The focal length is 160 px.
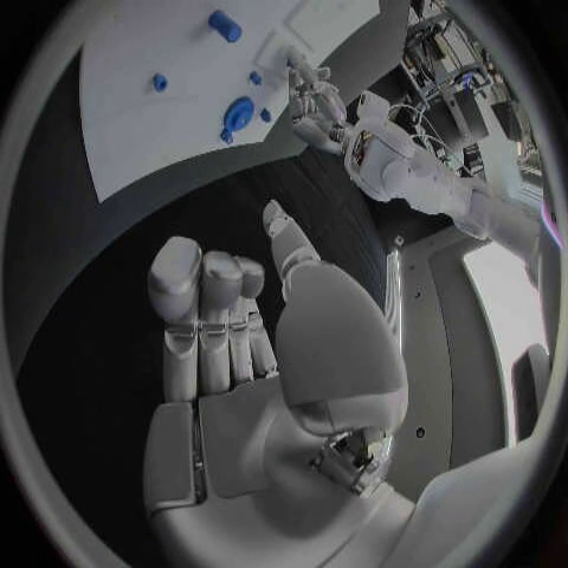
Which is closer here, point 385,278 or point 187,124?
point 187,124

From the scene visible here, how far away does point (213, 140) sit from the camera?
23.4cm

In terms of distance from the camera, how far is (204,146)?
0.746 feet

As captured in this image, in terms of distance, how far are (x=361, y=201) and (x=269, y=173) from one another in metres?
2.012

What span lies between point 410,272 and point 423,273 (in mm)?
213

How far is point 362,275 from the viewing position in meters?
1.583

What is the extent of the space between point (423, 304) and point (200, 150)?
7.378 feet

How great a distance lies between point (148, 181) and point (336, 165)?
2.494 m

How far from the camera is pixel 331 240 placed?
1.326m

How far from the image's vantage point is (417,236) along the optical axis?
2.140 meters

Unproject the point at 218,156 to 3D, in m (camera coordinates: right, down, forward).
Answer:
(-0.135, -0.223, 0.296)

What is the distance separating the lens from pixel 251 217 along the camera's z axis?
33.25 inches

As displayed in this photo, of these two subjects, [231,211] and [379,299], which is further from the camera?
[379,299]

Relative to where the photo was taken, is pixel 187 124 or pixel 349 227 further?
pixel 349 227

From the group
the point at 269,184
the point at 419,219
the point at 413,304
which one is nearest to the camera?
the point at 269,184

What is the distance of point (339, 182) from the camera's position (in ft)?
6.123

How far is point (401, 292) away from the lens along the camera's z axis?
1.798 metres

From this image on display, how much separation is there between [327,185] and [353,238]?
0.556 m

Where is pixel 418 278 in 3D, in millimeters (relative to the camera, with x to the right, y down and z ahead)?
(1913, -52, 1715)

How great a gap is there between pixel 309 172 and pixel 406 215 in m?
2.058

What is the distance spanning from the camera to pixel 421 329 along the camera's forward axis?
50.94 inches

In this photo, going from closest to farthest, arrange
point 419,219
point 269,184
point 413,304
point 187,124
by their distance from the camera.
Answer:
1. point 187,124
2. point 269,184
3. point 413,304
4. point 419,219

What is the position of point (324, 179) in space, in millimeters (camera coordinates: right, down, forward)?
(503, -927, 1596)
